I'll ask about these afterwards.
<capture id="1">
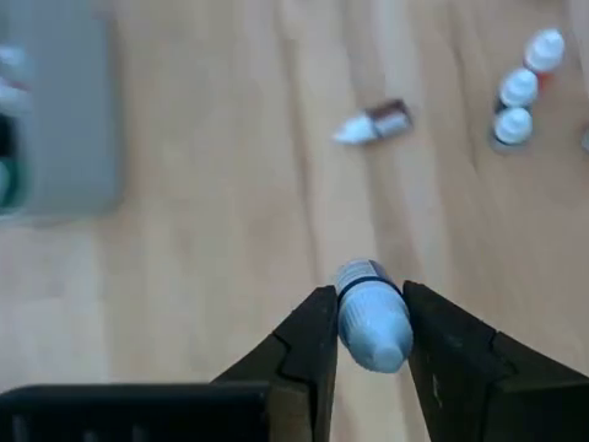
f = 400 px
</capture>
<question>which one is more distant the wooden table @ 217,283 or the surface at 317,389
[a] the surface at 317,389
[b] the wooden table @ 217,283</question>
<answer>b</answer>
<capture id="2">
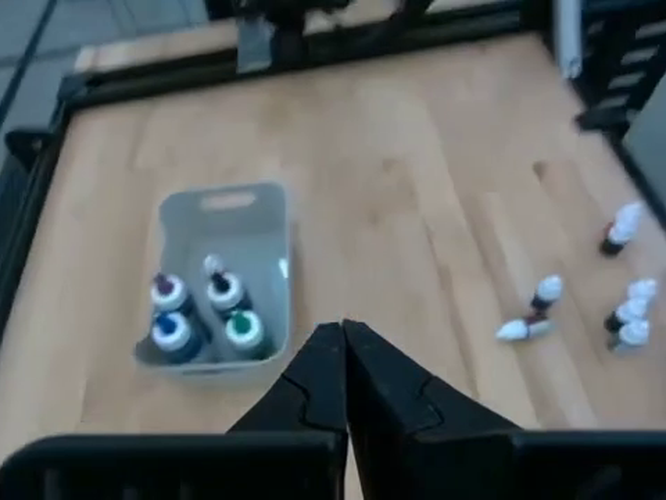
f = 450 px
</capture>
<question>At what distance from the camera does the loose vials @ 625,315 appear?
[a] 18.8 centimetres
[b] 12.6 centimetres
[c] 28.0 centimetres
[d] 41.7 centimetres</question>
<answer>d</answer>
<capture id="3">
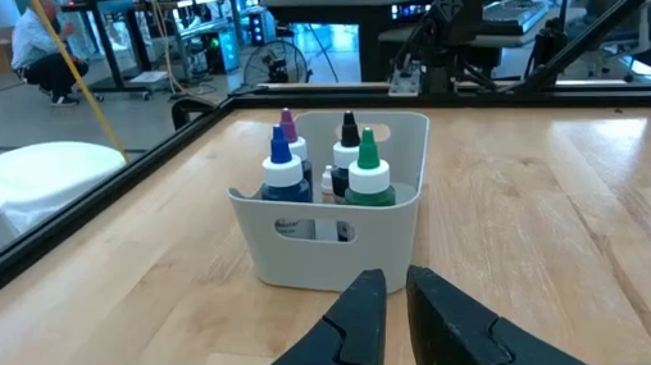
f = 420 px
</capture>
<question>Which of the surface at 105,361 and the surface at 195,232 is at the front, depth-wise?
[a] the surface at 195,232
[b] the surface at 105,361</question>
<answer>b</answer>
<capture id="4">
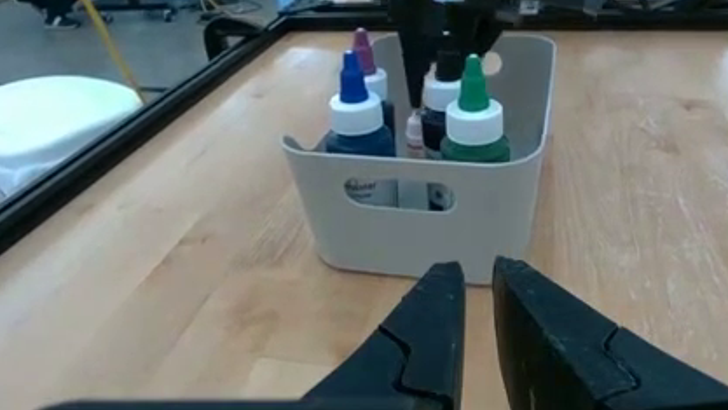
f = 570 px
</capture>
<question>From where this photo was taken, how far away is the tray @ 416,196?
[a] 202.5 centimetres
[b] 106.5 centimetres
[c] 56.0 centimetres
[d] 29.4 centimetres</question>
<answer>d</answer>
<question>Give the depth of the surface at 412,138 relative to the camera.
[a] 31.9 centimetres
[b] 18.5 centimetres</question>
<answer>a</answer>
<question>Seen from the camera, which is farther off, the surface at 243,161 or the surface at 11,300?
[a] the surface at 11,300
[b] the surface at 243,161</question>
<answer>b</answer>
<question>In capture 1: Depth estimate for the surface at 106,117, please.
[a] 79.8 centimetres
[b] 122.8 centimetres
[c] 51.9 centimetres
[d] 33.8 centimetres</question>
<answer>d</answer>
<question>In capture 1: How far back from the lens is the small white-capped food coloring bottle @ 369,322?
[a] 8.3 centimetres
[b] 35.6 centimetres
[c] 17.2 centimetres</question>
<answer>a</answer>
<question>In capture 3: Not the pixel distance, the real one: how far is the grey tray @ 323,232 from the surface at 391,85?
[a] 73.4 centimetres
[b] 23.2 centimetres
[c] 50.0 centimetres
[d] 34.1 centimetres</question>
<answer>c</answer>
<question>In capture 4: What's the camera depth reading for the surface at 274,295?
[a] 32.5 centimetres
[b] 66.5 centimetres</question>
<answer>a</answer>
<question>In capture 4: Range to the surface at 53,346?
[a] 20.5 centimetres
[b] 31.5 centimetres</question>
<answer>b</answer>
